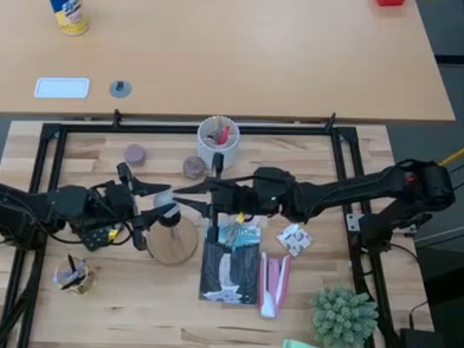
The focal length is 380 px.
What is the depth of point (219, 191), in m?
0.696
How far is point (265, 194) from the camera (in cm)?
68.3
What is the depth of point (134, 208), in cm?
77.1
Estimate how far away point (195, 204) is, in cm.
75.5
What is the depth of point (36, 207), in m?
0.747
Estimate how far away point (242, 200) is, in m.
0.743
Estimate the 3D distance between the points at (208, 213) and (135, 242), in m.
0.154
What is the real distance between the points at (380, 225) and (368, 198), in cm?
20.7
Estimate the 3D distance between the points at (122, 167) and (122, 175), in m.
0.018
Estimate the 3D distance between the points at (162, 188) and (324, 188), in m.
0.323
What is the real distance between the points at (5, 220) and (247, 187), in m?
0.569
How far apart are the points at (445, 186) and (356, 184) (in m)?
0.150
